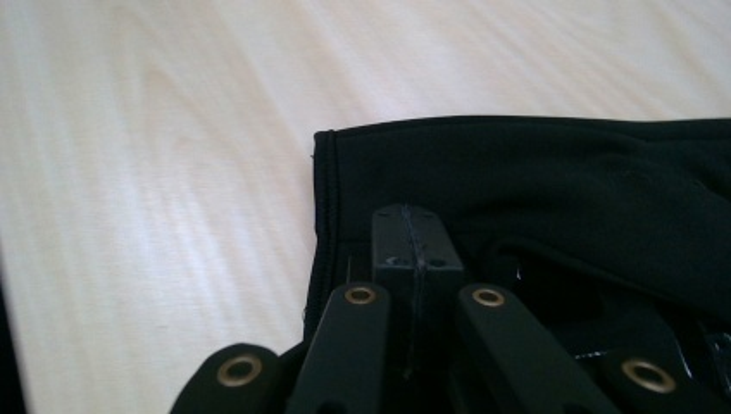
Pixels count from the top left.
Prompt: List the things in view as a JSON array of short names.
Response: ["robot gripper", "black fabric", "light wood-grain surface"]

Prompt: Does point (x=706, y=47) or the black fabric at (x=559, y=181) sit farther from the camera?
Response: point (x=706, y=47)

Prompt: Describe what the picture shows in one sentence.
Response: A dark gripper with its jaws together is over a piece of black fabric lying on a pale wood-grain surface.

Prompt: Estimate the camera's range to point (x=571, y=340). Give it in millimeters. Just the number.
Response: 92

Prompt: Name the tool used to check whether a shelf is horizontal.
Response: A spirit level

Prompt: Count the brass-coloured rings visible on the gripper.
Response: Four

